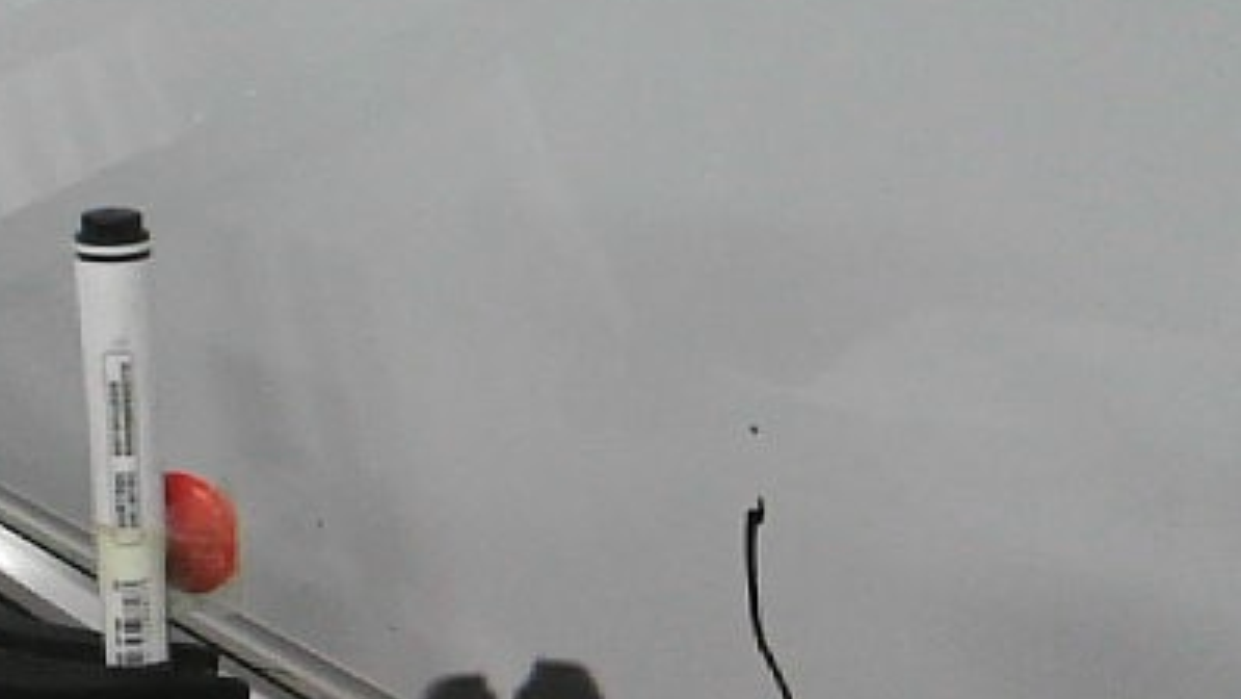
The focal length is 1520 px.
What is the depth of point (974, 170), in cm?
22.5
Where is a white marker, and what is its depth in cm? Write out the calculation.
Position in the image: (113, 244)
Endpoints: (109, 209), (136, 667)
Size in the image = √((136 - 109)² + (667 - 209)²) = 459 px
True size ≈ 10.1 cm
Depth = focal length · true size / size in the image = 1520 · 10.1 / 459 = 33.4 cm
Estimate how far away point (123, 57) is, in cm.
39.2
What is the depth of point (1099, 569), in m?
0.245
